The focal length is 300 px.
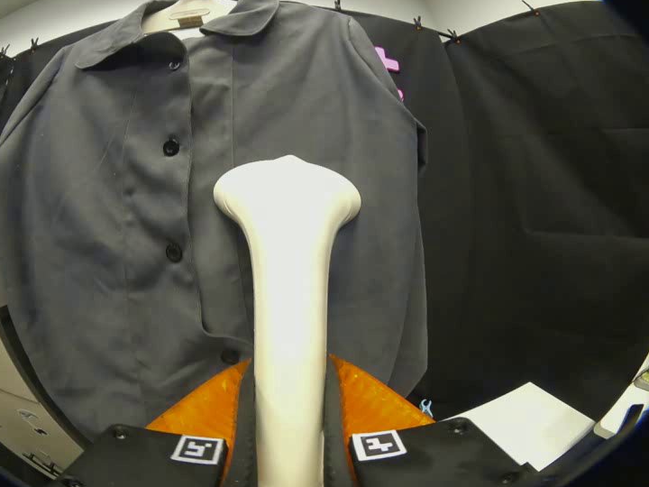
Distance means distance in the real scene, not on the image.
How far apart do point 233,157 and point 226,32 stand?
162 millimetres

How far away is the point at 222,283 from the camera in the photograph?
0.720ft

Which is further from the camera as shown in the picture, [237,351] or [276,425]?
[237,351]

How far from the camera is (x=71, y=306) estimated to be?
7.39 inches

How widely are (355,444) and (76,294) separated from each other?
26.1 cm

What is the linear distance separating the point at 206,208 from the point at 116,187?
0.289 feet

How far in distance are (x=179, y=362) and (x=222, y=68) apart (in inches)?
12.12

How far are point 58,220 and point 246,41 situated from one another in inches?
10.67

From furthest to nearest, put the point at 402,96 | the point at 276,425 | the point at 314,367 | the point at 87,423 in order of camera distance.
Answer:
the point at 402,96 > the point at 87,423 > the point at 314,367 > the point at 276,425

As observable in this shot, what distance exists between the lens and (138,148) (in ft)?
0.666

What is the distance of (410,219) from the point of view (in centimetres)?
24.1

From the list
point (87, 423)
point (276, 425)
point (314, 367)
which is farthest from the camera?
point (87, 423)

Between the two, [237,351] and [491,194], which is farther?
[491,194]

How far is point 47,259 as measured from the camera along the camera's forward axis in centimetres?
17.9

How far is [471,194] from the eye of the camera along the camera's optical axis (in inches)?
40.50

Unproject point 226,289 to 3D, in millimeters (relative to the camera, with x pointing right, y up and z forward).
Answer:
(-76, -41, 220)

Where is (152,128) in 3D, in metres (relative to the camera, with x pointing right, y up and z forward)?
(-0.144, 0.114, 0.203)

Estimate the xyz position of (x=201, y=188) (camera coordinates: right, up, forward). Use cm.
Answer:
(-9.7, 5.1, 21.6)

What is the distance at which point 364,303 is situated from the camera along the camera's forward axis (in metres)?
0.244

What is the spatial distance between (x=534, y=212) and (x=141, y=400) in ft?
3.805

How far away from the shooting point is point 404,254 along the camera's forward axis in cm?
24.3

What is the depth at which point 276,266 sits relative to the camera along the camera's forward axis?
0.471 ft

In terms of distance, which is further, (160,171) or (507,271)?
(507,271)
